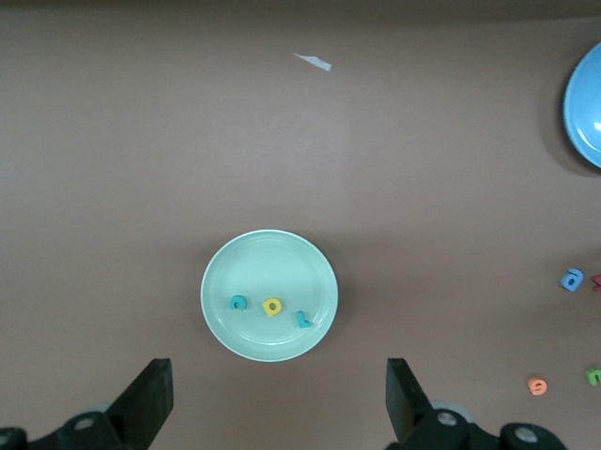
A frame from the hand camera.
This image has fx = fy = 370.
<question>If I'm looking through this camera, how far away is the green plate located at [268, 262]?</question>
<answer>538 millimeters</answer>
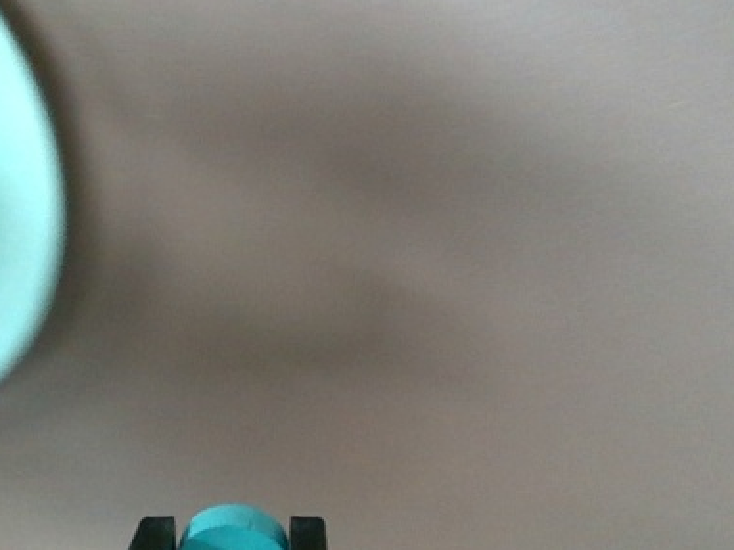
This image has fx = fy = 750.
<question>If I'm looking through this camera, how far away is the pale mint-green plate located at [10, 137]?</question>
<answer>232 millimeters</answer>
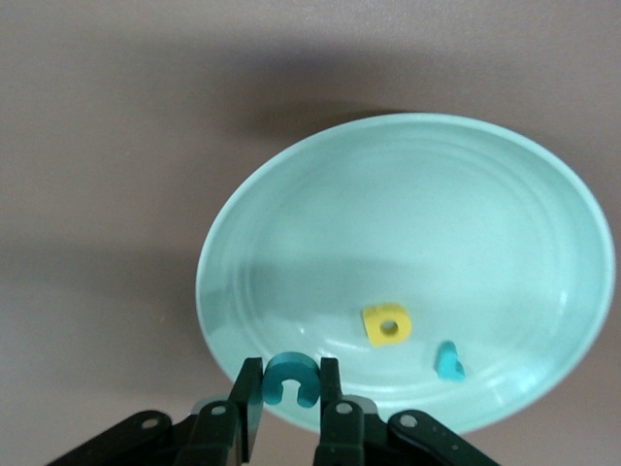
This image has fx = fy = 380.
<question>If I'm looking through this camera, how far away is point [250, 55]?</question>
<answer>152 millimeters</answer>
